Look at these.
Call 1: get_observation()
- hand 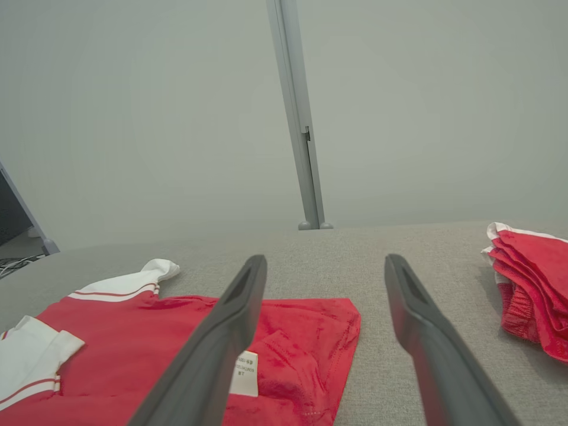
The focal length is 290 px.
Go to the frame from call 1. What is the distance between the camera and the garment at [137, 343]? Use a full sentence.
The photo places the garment at [137, 343] at a depth of 11.5 inches.
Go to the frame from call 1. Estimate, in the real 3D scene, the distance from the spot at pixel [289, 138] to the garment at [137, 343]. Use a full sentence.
The actual distance between the spot at pixel [289, 138] and the garment at [137, 343] is close to 23.0 inches.
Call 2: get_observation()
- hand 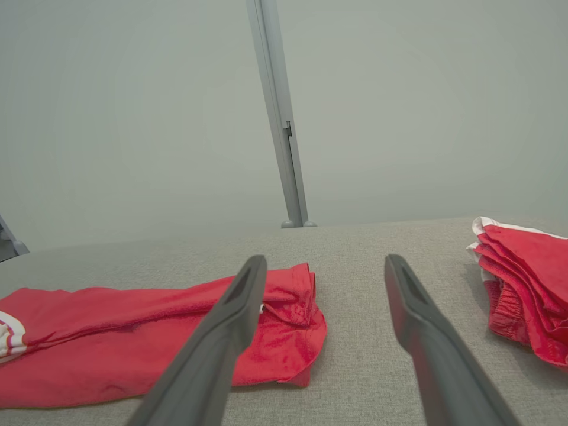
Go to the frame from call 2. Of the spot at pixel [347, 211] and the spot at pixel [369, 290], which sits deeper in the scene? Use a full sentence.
Of the pair the spot at pixel [347, 211] and the spot at pixel [369, 290], the one farther out is the spot at pixel [347, 211].
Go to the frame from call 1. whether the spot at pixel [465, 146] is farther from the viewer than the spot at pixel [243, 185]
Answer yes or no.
no
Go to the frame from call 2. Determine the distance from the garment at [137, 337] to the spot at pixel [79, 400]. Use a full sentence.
Measured point to point, the garment at [137, 337] and the spot at pixel [79, 400] are 2.4 inches apart.
